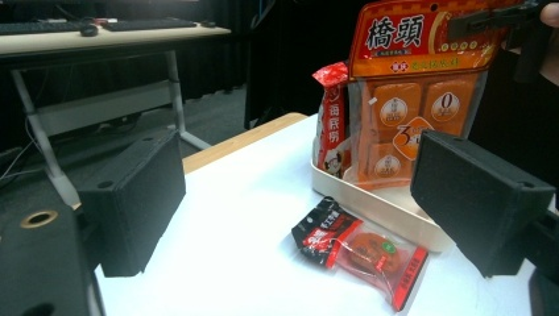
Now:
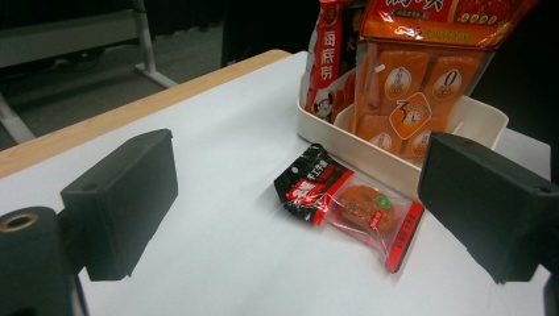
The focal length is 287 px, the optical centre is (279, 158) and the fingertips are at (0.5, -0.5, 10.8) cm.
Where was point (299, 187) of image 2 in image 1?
[314, 235]
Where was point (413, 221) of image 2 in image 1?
[417, 265]
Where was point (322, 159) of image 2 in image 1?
[334, 210]
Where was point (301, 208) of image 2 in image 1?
[315, 253]
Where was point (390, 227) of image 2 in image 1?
[396, 269]
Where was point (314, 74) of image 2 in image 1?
[323, 138]
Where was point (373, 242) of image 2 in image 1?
[380, 284]
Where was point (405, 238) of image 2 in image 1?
[409, 280]
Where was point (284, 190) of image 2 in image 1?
[300, 237]
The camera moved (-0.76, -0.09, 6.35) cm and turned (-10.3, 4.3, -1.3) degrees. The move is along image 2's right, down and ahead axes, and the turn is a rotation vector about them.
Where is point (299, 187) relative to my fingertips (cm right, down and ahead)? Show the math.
In image 1: (314, 235)
Lens distortion: small
With the camera's turn undone = (314, 235) rotated by (10.3, -4.3, 1.3) degrees = (290, 182)
Disparity in x = 290 - 299 = -9 px, too small to triangulate
Depth by eye ≈ 32.6 cm
Right of the camera = (x - centre x) × depth / focal length = (299 - 279) × 32.6 / 287 = 2.3 cm
Down from the camera = (y - centre y) × depth / focal length = (187 - 158) × 32.6 / 287 = 3.3 cm
From the fingertips = (right, down, depth) - fingertips = (2.3, 3.3, 32.6) - (0.5, -0.5, 10.8) = (1.8, 3.8, 21.8) cm
If I closed now, would that point be between the fingertips? no
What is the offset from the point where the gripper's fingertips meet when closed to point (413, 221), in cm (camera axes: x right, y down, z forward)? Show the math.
In image 1: (417, 265)
Lens distortion: small
With the camera's turn undone = (417, 265) rotated by (10.3, -4.3, 1.3) degrees = (384, 210)
Disparity in x = 384 - 413 = -29 px
Pixels from centre = 384 - 279 = 105 px
Depth = (focal length × move right - pixels from centre × move ahead) / disparity = (287 × (-0.76) - 105 × 6.35) / (-29) = (-218.12 - 666.75) / (-29) = -884.87 / (-29) = 30.5 cm
Right of the camera = (x - centre x) × depth / focal length = (413 - 279) × 30.5 / 287 = 14.2 cm
Down from the camera = (y - centre y) × depth / focal length = (221 - 158) × 30.5 / 287 = 6.7 cm
From the fingertips = (right, down, depth) - fingertips = (14.2, 6.7, 30.5) - (0.5, -0.5, 10.8) = (13.7, 7.2, 19.7) cm
If I closed now, would that point be between the fingertips? no
